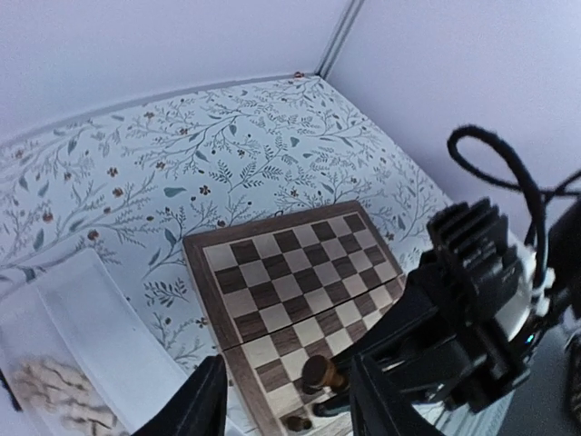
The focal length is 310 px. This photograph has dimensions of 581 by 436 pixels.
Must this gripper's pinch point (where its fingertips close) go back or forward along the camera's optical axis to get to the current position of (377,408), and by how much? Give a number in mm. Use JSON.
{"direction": "back", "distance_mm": 29}

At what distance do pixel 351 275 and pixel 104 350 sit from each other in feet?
1.041

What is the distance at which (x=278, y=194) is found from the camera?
48.2 cm

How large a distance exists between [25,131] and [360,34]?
2.609ft

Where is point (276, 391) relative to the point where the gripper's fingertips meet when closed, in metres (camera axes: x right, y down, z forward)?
(-0.012, 0.132, 0.191)

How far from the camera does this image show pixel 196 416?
61 mm

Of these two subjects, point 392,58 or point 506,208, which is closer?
point 506,208

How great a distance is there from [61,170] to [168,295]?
0.827 feet

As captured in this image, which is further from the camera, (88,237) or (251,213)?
(251,213)

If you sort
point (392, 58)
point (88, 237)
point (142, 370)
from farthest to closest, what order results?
1. point (392, 58)
2. point (88, 237)
3. point (142, 370)

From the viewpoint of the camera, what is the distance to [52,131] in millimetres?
397

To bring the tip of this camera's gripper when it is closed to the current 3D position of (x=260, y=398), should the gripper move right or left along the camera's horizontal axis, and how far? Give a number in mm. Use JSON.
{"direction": "left", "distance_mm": 29}

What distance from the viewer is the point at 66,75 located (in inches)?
14.93

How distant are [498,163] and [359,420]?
697 mm

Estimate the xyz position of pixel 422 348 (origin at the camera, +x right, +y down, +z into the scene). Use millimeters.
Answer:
(78, 78, 156)

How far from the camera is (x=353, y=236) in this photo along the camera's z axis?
0.449m

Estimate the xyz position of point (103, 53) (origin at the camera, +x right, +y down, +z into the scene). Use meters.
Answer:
(-0.302, -0.264, 0.401)

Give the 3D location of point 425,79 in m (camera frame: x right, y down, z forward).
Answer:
(0.328, -0.320, 0.643)

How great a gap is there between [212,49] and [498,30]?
1.975ft

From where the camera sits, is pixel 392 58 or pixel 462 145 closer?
pixel 462 145

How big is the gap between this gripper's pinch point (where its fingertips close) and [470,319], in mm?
109

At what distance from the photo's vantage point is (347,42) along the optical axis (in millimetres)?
757

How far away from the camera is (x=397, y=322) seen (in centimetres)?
15.5

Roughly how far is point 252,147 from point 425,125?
1.448 ft

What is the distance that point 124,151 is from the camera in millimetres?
429

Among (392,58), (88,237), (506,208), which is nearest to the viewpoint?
(88,237)

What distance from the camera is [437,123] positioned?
2.177 ft
